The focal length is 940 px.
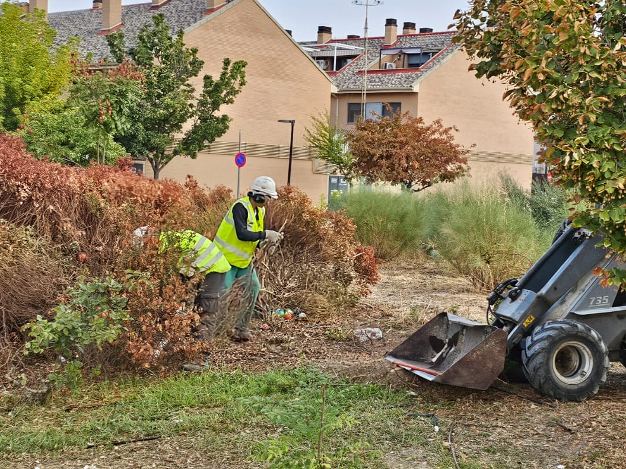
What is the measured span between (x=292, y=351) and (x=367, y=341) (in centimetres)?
91

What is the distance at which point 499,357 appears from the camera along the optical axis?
722 centimetres

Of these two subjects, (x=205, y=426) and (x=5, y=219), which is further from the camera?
(x=5, y=219)

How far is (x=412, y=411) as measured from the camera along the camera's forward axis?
7195 millimetres

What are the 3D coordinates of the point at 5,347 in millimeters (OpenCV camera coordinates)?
(-2640, 973, 8221)

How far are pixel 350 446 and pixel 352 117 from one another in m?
46.3

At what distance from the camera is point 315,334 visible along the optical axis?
10377 millimetres

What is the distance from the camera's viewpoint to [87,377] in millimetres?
7849

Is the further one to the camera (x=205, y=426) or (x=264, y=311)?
(x=264, y=311)

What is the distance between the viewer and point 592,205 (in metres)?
5.26

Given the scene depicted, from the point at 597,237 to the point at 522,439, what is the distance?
78.0 inches

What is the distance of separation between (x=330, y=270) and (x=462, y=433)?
4.92 m

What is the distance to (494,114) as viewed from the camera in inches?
1965

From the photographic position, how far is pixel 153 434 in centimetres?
656

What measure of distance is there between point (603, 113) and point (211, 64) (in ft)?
125

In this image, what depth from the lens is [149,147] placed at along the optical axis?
3145cm

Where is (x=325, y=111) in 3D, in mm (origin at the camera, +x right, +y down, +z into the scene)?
(621, -6051, 46112)

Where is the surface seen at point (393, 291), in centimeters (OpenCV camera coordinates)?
(125, 89, 1451)

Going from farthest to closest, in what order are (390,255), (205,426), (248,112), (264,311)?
(248,112) > (390,255) > (264,311) > (205,426)

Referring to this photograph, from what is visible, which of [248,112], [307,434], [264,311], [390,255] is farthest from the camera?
[248,112]

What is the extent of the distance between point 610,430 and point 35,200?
5208 mm

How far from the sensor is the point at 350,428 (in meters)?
6.61

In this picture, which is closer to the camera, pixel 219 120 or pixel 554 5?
pixel 554 5
